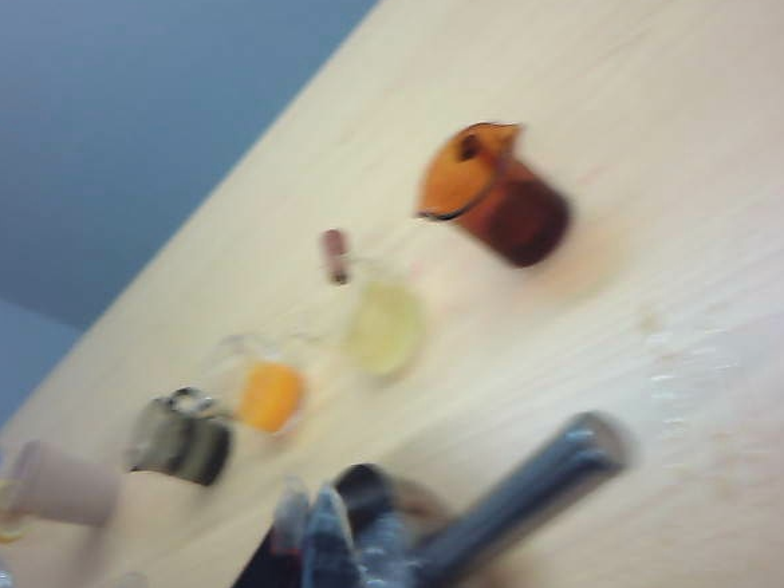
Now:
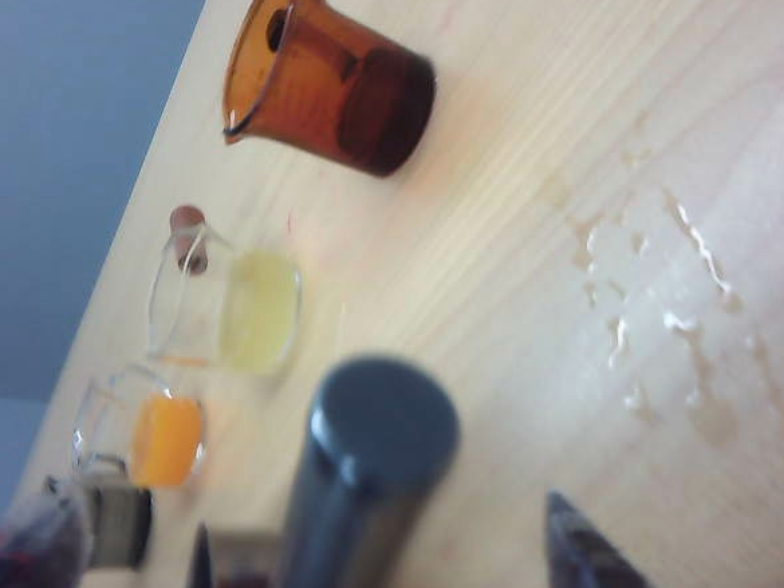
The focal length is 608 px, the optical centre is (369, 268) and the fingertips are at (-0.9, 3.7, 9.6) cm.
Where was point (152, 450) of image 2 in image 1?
[262, 401]
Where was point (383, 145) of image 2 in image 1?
[526, 249]
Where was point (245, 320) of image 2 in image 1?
[375, 331]
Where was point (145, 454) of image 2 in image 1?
[254, 402]
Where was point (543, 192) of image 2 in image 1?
[642, 325]
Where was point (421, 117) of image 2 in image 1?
[556, 238]
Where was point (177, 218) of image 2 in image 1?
[327, 240]
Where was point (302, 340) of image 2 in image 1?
[416, 359]
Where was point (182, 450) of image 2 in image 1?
[286, 408]
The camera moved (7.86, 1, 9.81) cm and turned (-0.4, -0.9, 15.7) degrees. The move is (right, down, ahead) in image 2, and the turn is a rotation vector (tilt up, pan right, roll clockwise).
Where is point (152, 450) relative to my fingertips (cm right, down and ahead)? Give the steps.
In image 1: (262, 401)
Lens distortion: small
Corrected for the turn = (262, 401) rotated by (0.4, 0.9, -15.7) degrees = (311, 419)
Parallax in x = 311 - 152 = 159 px
Pixels from centre = 311 - 369 = -58 px
Depth = (focal length * move right - pixels from centre * move ahead) / parallax = (608 * 7.86 - (-58) * 9.81) / 159 = (4778.88 - (-568.98)) / 159 = 5347.86 / 159 = 33.6 cm
Right of the camera = (x - centre x) * depth / focal length = (152 - 369) * 33.6 / 608 = -12.0 cm
Down from the camera = (y - centre y) * depth / focal length = (450 - 268) * 33.6 / 608 = 10.1 cm
Offset = (right, down, depth) - fingertips = (-12.0, 10.1, 33.6) - (-0.9, 3.7, 9.6) = (-11.1, 6.4, 24.0) cm
Is that point where the fingertips would close? no
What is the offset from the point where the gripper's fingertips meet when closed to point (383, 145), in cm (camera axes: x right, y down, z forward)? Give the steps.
In image 1: (526, 249)
Lens distortion: small
Corrected for the turn = (526, 249) rotated by (0.4, 0.9, -15.7) degrees = (525, 201)
Parallax in x = 525 - 383 = 142 px
Pixels from centre = 525 - 369 = 156 px
Depth = (focal length * move right - pixels from centre * move ahead) / parallax = (608 * 7.86 - 156 * 9.81) / 142 = (4778.88 - 1530.36) / 142 = 3248.52 / 142 = 22.9 cm
Right of the camera = (x - centre x) * depth / focal length = (383 - 369) * 22.9 / 608 = 0.5 cm
Down from the camera = (y - centre y) * depth / focal length = (145 - 268) * 22.9 / 608 = -4.6 cm
Offset = (right, down, depth) - fingertips = (0.5, -4.6, 22.9) - (-0.9, 3.7, 9.6) = (1.4, -8.3, 13.3) cm
Is that point where the fingertips would close? no
